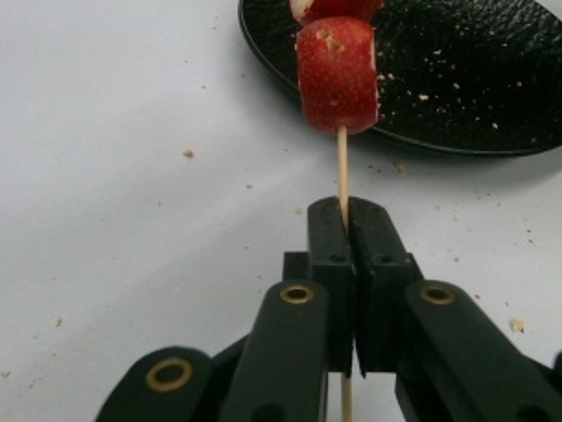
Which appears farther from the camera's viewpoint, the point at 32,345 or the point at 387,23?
the point at 387,23

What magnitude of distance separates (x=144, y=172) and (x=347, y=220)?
0.348ft

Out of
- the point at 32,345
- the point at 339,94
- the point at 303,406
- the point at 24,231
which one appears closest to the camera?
the point at 303,406

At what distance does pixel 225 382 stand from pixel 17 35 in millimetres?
237

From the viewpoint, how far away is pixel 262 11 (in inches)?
8.72

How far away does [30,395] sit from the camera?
12.1 cm

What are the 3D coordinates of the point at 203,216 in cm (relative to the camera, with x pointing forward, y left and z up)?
(16.3, 3.1, -0.2)

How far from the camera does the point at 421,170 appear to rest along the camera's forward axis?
0.619 feet

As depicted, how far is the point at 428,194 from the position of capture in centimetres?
18.0

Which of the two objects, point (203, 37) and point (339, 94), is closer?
point (339, 94)

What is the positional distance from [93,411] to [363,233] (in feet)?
0.316

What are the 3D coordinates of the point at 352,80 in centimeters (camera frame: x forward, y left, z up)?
(9.5, -1.7, 3.1)

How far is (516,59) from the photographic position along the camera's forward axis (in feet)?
0.770

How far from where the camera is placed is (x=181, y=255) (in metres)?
0.152

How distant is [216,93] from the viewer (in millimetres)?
208

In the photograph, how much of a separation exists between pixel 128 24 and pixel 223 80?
0.074 meters

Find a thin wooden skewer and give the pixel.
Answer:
(341, 161)

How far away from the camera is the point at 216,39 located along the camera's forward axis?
0.236m
